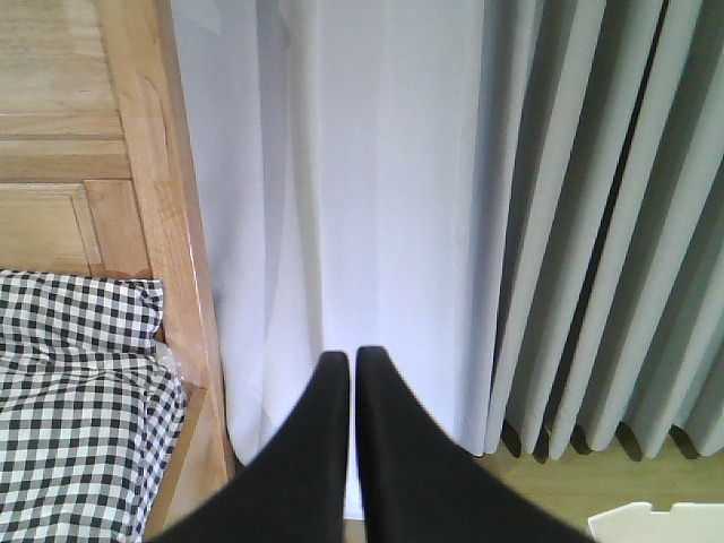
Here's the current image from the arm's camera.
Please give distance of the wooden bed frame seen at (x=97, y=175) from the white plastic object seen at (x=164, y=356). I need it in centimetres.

26.5 centimetres or so.

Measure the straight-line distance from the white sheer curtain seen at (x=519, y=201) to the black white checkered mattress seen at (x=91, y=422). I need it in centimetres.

Best guess: 71.2 centimetres.

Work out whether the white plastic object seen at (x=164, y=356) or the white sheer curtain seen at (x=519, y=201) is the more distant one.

The white sheer curtain, I'd say.

